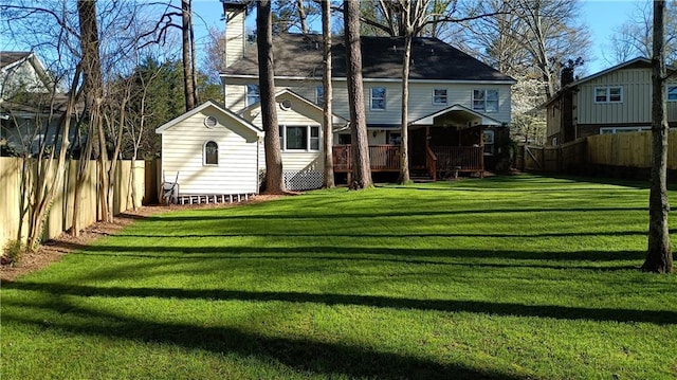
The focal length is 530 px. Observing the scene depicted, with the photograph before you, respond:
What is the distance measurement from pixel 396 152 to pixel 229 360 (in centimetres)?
2073

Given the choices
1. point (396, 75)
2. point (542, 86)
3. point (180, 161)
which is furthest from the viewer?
point (542, 86)

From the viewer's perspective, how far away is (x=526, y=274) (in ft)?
20.9

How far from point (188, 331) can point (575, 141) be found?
25.6 m

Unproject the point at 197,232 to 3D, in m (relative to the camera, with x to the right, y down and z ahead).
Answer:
(-2.93, 0.88, 10.98)

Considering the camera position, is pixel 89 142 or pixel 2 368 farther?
pixel 89 142

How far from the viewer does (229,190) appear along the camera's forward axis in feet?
64.5

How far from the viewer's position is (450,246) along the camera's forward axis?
8.24 metres

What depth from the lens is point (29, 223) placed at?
324 inches

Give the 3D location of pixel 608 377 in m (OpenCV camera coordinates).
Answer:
(1.82, 1.26, 3.57)

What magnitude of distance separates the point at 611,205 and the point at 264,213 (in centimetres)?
817

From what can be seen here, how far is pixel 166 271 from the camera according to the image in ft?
23.1

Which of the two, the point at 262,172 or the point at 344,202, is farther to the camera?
the point at 262,172

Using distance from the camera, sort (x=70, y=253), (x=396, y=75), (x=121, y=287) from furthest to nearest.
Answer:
(x=396, y=75) > (x=70, y=253) > (x=121, y=287)

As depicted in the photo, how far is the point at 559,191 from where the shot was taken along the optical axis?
15539 mm

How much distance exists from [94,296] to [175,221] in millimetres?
7525

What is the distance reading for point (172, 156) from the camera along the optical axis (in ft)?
63.0

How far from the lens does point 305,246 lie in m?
8.74

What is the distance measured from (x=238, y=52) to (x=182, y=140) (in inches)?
382

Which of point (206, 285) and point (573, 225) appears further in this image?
point (573, 225)

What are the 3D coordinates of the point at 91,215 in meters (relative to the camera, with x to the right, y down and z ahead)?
(-5.39, 0.55, 11.57)

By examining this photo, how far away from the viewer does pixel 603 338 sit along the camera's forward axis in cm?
428

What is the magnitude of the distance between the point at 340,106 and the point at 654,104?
70.2 ft
